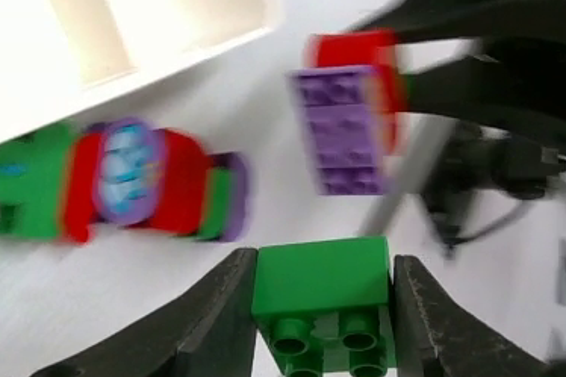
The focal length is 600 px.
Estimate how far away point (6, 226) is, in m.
0.306
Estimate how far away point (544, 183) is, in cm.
63.4
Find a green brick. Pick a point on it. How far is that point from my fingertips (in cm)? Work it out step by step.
Where the fingertips would meet: at (325, 266), depth ≈ 14.9 cm
Green brick: at (320, 308), depth ≈ 13.1 cm
Ahead = object depth - fingertip depth = 13.1 - 14.9 = -1.8 cm
Right of the fingertips ≈ -0.1 cm
Down from the fingertips ≈ 0.7 cm
Straight-line distance = √(ahead² + right² + down²) = √((-1.8)² + (-0.1)² + 0.7²) = 1.9 cm
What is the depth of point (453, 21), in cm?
27.4
